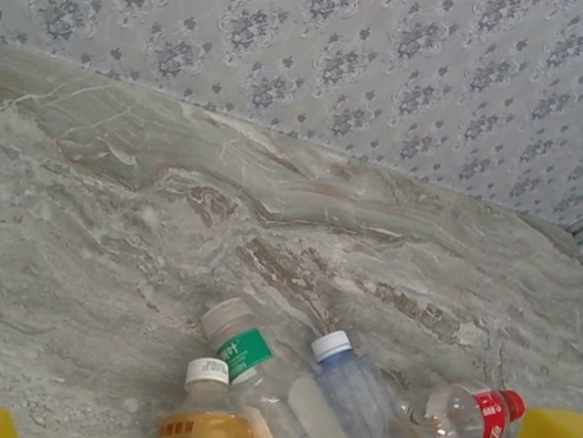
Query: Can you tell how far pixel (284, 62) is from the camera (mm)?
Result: 567 millimeters
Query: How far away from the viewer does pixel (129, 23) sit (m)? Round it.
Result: 0.50 meters
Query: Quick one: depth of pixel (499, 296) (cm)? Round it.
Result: 67 centimeters
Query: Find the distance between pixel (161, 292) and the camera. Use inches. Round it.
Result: 16 inches
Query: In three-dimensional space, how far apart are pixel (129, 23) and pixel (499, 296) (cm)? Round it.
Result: 55 centimeters
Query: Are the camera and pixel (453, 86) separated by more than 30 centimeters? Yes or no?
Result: Yes
